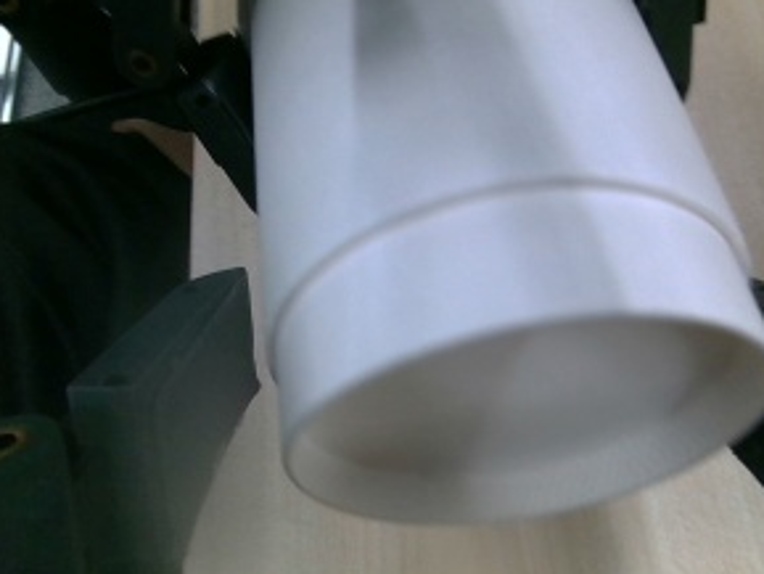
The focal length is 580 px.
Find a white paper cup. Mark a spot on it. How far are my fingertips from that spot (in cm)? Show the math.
Where the fingertips would meet: pixel (462, 297), depth ≈ 11.2 cm
White paper cup: pixel (411, 218), depth ≈ 6.7 cm
Ahead = object depth - fingertip depth = 6.7 - 11.2 = -4.5 cm
Right of the fingertips ≈ -0.9 cm
Down from the fingertips ≈ -1.2 cm
Straight-line distance = sqrt(ahead^2 + right^2 + down^2) = sqrt((-4.5)^2 + (-0.9)^2 + (-1.2)^2) = 4.7 cm
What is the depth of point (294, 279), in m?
0.07
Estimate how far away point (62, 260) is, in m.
0.21
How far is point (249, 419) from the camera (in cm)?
16.1
